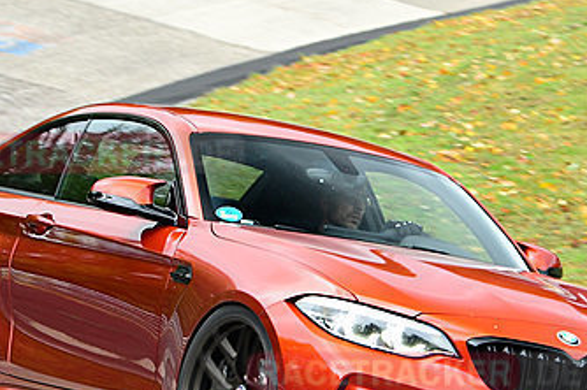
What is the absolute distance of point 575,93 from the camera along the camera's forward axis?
33.2 meters

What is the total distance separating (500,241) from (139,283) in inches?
88.9

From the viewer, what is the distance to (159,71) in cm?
3425

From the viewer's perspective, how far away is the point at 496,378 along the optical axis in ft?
43.5

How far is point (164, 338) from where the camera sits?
14291 mm

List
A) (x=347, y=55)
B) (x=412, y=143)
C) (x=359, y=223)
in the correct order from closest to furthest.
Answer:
(x=359, y=223)
(x=412, y=143)
(x=347, y=55)

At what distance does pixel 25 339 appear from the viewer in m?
15.7

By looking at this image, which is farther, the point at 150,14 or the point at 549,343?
the point at 150,14

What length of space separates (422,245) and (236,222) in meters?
1.11

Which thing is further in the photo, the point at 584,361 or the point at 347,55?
the point at 347,55

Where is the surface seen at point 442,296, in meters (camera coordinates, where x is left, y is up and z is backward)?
(-0.54, -0.37, -13.63)

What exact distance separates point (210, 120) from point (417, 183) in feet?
3.48

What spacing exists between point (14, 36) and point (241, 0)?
3874 millimetres

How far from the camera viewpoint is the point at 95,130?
16477 millimetres

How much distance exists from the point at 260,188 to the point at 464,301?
5.57ft

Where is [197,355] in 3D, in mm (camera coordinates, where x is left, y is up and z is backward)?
(355, -596, -13934)

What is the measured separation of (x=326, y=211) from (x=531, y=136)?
1567 cm

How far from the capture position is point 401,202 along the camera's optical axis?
51.9ft

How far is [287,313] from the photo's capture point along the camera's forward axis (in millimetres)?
13282

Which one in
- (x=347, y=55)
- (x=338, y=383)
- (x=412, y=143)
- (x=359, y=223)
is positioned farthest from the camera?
(x=347, y=55)

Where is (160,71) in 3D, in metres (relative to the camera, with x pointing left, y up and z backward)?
(1.21, 1.13, -34.25)

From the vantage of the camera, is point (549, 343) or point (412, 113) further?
point (412, 113)

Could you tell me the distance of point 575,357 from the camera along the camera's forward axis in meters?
13.5
